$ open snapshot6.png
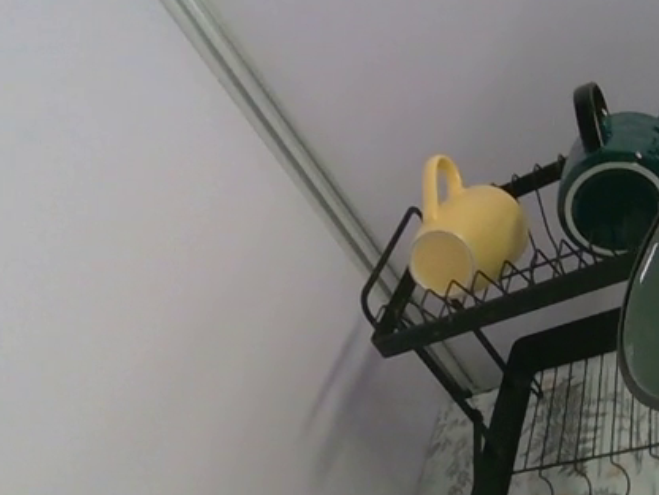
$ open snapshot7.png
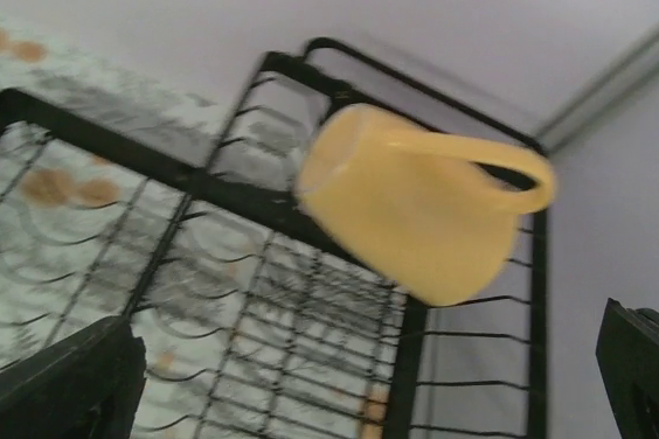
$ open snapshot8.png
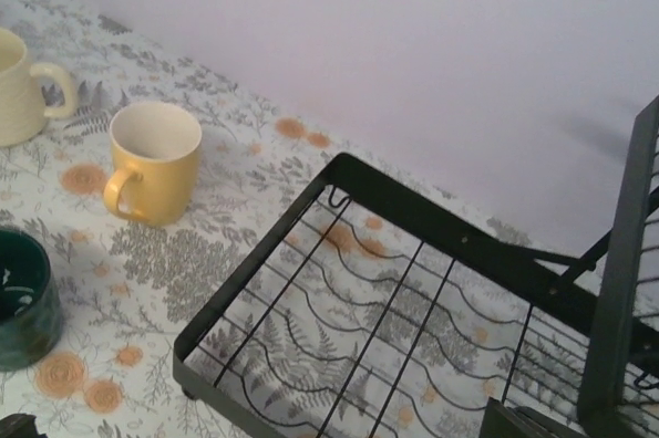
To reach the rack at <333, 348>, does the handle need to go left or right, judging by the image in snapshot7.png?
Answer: left
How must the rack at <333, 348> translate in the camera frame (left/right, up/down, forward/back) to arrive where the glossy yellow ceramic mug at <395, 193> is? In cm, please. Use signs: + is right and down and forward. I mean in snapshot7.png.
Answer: [+5, -16, -24]
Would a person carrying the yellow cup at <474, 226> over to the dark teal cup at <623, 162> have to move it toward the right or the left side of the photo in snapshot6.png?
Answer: right
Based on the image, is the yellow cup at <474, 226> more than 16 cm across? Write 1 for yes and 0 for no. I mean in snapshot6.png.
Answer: 0
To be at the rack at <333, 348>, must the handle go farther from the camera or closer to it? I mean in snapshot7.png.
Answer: farther
